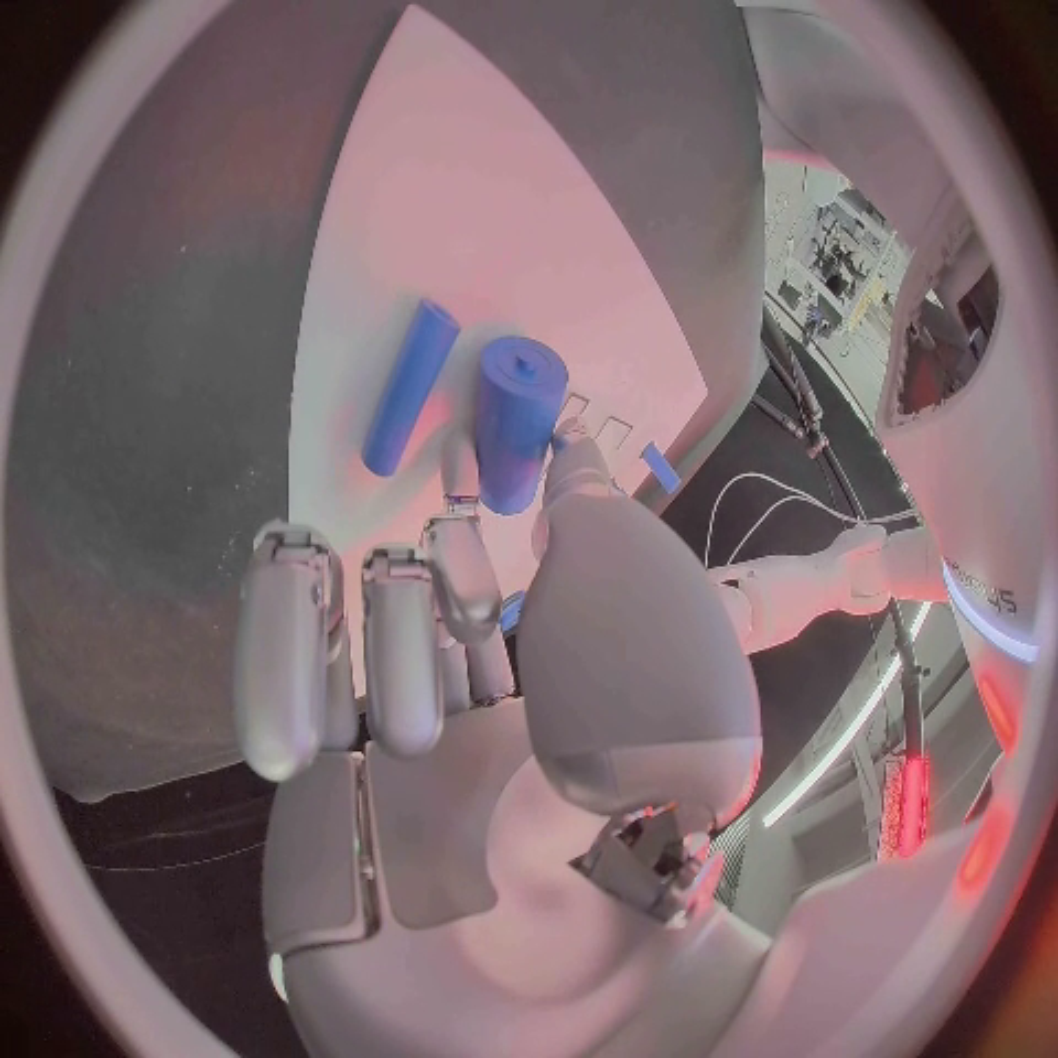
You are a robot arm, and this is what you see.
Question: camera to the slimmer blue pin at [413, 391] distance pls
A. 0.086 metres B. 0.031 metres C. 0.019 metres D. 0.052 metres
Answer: A

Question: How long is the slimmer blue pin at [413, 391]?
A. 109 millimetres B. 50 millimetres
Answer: B

